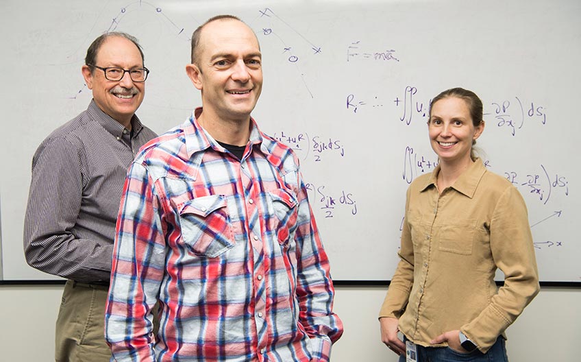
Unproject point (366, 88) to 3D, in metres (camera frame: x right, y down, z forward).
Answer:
(0.33, -0.40, 2.18)

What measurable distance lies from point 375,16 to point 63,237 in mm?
1523

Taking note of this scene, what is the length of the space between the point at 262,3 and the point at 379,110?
692mm

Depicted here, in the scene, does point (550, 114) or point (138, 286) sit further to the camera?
point (550, 114)

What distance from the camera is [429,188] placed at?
5.90 ft

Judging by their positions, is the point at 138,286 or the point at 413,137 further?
the point at 413,137

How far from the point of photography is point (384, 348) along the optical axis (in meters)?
2.24

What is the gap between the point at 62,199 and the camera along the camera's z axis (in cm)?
144

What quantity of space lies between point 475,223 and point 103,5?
5.94 ft

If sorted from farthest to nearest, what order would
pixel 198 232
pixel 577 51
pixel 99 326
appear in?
pixel 577 51 → pixel 99 326 → pixel 198 232

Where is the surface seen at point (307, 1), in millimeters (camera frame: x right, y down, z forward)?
(76, -779, 2176)

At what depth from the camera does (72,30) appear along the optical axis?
2.24 metres

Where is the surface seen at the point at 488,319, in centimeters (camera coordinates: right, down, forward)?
(61, 43, 155)

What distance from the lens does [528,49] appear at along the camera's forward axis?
6.93ft

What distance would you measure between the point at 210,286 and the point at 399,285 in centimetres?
102

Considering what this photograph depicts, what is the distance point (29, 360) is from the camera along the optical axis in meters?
2.31

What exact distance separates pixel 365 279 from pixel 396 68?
932 mm

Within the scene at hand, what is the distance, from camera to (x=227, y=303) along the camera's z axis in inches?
42.6

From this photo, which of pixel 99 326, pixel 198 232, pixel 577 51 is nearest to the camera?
pixel 198 232

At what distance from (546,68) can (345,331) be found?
4.67ft

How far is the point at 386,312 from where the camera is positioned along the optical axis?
1.87 m

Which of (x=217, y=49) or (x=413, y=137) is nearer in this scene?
(x=217, y=49)

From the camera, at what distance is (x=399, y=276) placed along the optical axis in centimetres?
191
